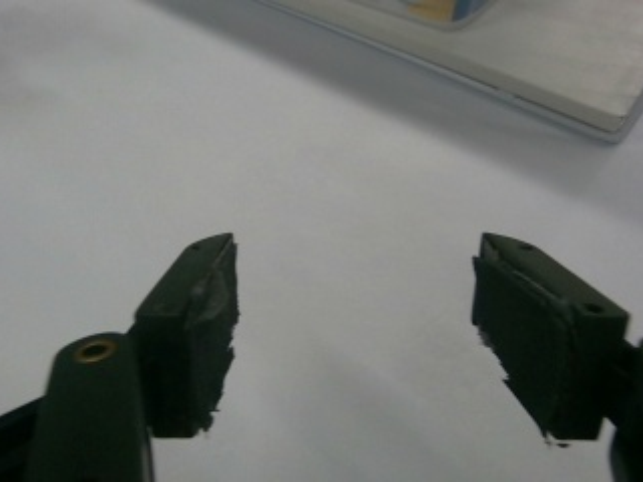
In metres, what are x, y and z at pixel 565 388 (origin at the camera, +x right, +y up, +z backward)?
(0.039, -0.024, -0.070)

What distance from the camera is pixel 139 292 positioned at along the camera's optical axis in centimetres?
19.6

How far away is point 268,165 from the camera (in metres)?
0.231

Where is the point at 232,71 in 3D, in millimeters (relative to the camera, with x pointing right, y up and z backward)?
(-57, 108, -277)

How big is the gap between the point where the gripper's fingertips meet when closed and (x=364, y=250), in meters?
0.087

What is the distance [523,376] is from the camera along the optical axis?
0.265 ft

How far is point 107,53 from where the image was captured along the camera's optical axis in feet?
0.976

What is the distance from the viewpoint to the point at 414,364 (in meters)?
0.170

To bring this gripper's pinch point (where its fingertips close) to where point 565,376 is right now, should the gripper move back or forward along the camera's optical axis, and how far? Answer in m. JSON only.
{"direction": "back", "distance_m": 0.042}

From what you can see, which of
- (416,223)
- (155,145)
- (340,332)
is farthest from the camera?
(155,145)

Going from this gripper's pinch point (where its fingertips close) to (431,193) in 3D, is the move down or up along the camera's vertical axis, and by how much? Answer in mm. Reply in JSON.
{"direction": "up", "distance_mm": 29}

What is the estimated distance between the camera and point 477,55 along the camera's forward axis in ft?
0.805

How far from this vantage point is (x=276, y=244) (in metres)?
0.204

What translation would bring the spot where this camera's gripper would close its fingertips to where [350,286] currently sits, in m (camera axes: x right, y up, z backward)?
(0.004, -0.013, -0.078)

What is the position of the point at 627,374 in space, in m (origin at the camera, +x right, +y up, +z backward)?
(0.047, -0.020, -0.066)

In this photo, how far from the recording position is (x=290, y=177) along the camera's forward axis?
225mm

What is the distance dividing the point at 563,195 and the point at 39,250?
0.254 metres

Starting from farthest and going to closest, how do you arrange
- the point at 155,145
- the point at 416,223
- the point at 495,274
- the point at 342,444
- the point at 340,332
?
the point at 155,145 → the point at 416,223 → the point at 340,332 → the point at 342,444 → the point at 495,274

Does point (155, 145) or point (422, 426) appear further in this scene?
point (155, 145)

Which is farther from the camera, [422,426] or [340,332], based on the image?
[340,332]

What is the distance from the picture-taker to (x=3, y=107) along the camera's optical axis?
0.896 ft

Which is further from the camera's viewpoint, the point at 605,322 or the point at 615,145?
the point at 615,145

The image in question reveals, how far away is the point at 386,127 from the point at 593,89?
0.349 ft

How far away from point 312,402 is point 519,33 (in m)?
0.235

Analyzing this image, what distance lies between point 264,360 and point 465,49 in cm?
20.4

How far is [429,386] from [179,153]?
17.4 centimetres

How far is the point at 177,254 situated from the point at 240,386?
0.071 m
